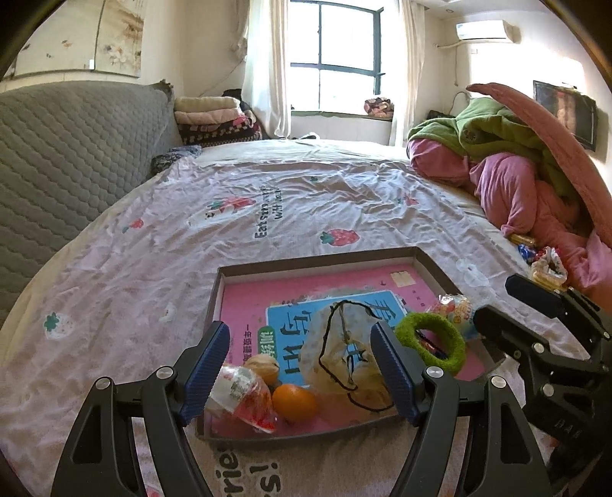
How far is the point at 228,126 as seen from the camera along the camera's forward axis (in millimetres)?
1505

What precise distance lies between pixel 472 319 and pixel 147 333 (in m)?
0.372

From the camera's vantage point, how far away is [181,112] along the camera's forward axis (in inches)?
51.56

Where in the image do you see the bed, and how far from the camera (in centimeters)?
(306, 199), 56.2 centimeters

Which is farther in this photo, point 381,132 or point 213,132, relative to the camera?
point 381,132

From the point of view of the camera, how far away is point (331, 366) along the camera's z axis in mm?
178

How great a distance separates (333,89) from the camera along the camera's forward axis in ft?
8.861

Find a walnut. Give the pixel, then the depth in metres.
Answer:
[264, 365], 0.193 metres

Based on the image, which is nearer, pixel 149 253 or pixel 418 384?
pixel 418 384

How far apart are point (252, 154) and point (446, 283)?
1.082 metres

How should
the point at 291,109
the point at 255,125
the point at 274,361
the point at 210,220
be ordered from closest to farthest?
the point at 274,361 → the point at 210,220 → the point at 255,125 → the point at 291,109

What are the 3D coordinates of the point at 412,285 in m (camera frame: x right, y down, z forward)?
(0.157, 0.033, 0.311)

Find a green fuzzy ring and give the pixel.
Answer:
[430, 338]

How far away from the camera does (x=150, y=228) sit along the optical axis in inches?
17.37

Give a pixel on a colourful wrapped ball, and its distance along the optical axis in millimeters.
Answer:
[453, 306], 211 millimeters

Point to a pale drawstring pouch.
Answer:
(344, 356)

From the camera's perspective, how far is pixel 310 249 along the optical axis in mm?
400

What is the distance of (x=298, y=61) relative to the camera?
2398mm

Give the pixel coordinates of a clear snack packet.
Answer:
(241, 394)

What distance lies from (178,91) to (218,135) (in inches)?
38.84

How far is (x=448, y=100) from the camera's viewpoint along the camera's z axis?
2.210 m

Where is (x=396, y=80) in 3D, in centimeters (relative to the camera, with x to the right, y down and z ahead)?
(120.5, -233.7, 219.2)

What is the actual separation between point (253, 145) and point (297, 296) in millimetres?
1327
